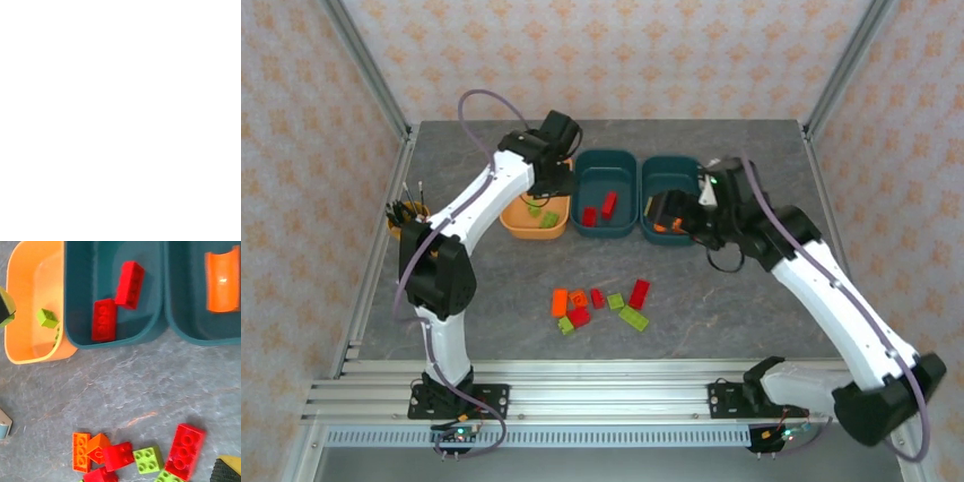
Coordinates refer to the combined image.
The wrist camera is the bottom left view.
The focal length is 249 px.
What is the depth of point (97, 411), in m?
0.420
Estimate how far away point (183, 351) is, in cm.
33.8
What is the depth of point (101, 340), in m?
0.396
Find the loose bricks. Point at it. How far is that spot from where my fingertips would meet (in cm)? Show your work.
Where the fingertips would meet: at (98, 466), depth ≈ 9.3 cm
Loose bricks: at (185, 448), depth ≈ 30.4 cm
Forward = object depth - fingertip depth = 30.4 - 9.3 = 21.1 cm
Right of the fingertips ≈ 10.8 cm
Down from the fingertips ≈ 5.7 cm
Distance = √(forward² + right² + down²) = √(21.1² + 10.8² + 5.7²) = 24.4 cm
